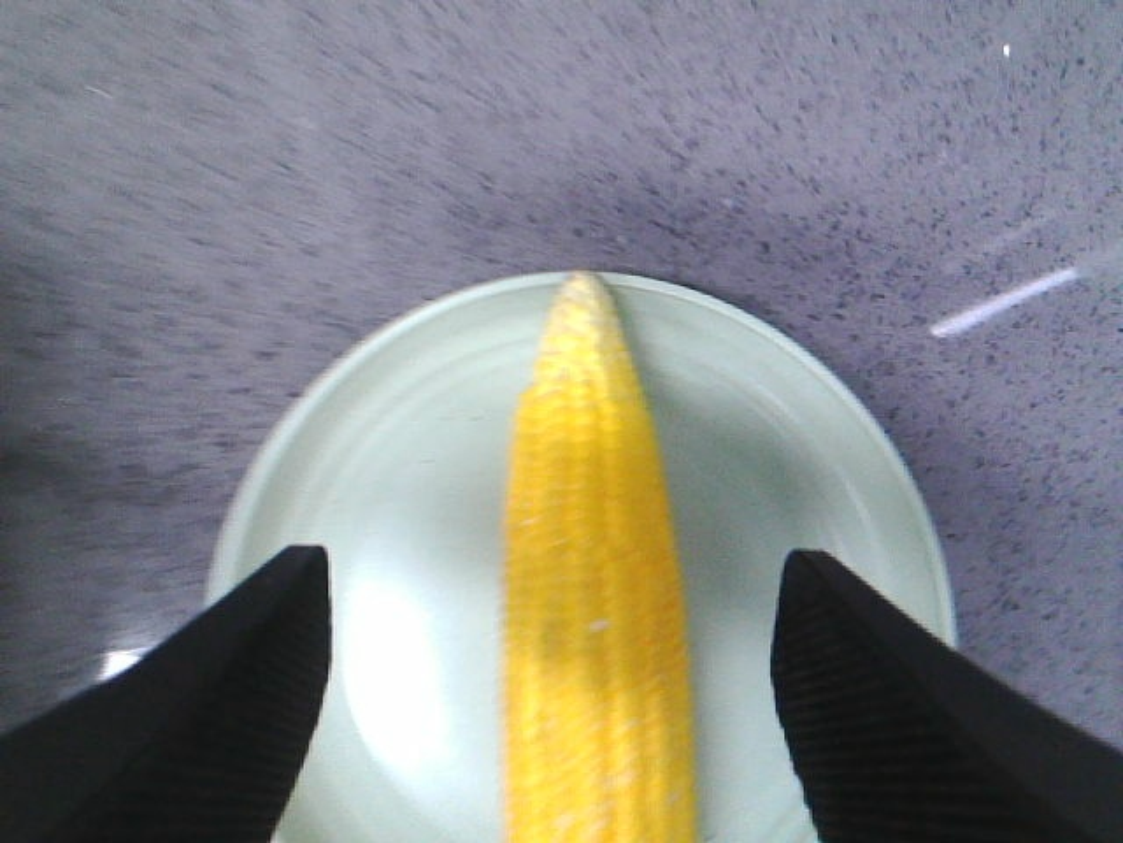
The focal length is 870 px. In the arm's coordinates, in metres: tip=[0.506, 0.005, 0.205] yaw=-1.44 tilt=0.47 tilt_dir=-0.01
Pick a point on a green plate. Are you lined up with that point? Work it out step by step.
Green plate: at (379, 469)
Spot straight below the gripper: (530, 550)
Gap right in the image ≈ -0.041 m
Gap up in the image ≈ 0.019 m
Image right, in the arm's axes = (cos(yaw), sin(yaw)) = (cos(-1.44), sin(-1.44)) = (0.130, -0.991)
Image up, in the arm's axes = (-sin(yaw), cos(yaw)) = (0.991, 0.130)
Move = gap right * image right + gap up * image up = -0.041 * (0.130, -0.991) + 0.019 * (0.991, 0.130) = (0.013, 0.043) m
Goal = tip + move = (0.506, 0.005) + (0.013, 0.043) = (0.519, 0.048) m
Length of the move = sqrt(0.013^2 + 0.043^2) = 0.045 m
Lined up (within 0.02 m)? 0.045 >= 0.02, so no
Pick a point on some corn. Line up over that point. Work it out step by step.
Corn: at (599, 750)
Spot straight below the gripper: (530, 550)
Gap right in the image ≈ 0.017 m
Gap up in the image ≈ -0.046 m
Image right, in the arm's axes = (cos(yaw), sin(yaw)) = (cos(-1.44), sin(-1.44)) = (0.130, -0.991)
Image up, in the arm's axes = (-sin(yaw), cos(yaw)) = (0.991, 0.130)
Move = gap right * image right + gap up * image up = 0.017 * (0.130, -0.991) + (-0.046) * (0.991, 0.130) = (-0.043, -0.023) m
Goal = tip + move = (0.506, 0.005) + (-0.043, -0.023) = (0.463, -0.018) m
Length of the move = sqrt((-0.043)^2 + (-0.023)^2) = 0.049 m
Lined up to begin with (within 0.02 m)? 0.049 >= 0.02, so no
